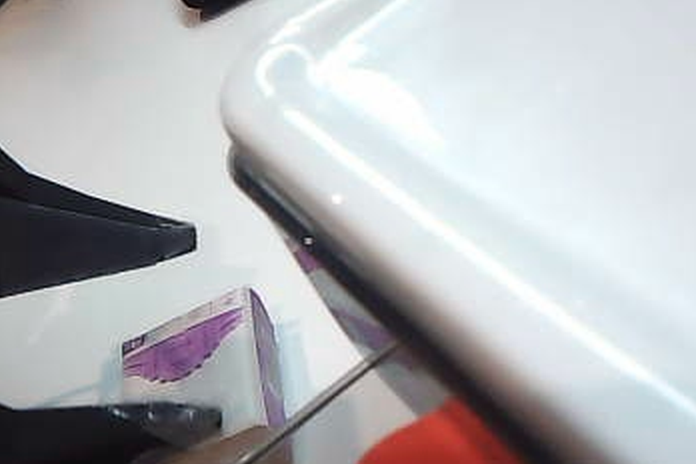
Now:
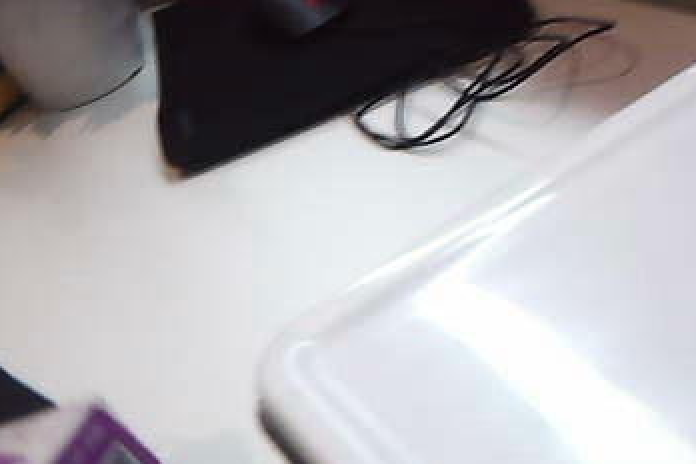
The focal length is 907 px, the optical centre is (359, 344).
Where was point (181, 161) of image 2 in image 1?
[197, 1]
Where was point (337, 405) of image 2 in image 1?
[331, 116]
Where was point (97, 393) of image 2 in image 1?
hidden
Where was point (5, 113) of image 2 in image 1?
out of view
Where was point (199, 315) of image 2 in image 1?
[222, 162]
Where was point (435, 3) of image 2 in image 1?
out of view
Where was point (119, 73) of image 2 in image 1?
out of view
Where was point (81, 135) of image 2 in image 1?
out of view
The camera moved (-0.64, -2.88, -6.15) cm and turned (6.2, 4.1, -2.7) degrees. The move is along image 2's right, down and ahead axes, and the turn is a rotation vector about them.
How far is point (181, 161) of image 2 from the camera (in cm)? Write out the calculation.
Match in image 1: (197, 1)
Lens distortion: small
With the camera's turn undone = (197, 1) rotated by (-6.2, -4.1, 2.7) degrees = (150, 97)
Parallax in y = 97 − 161 = -64 px
Pixels from centre = 97 − 344 = -247 px
Depth = (focal length × move down − pixels from centre × move ahead) ÷ parallax = (907 × (-2.88) − (-247) × (-6.15)) ÷ (-64) = (-2612.16 − 1519.05) ÷ (-64) = -4131.21 ÷ (-64) = 64.6 cm
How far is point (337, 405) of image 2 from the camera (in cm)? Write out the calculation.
Match in image 1: (331, 116)
Lens distortion: small
With the camera's turn undone = (331, 116) rotated by (-6.2, -4.1, 2.7) degrees = (275, 215)
Parallax in y = 215 − 405 = -190 px
Pixels from centre = 215 − 344 = -129 px
Depth = (focal length × move down − pixels from centre × move ahead) ÷ parallax = (907 × (-2.88) − (-129) × (-6.15)) ÷ (-190) = (-2612.16 − 793.35) ÷ (-190) = -3405.51 ÷ (-190) = 17.9 cm
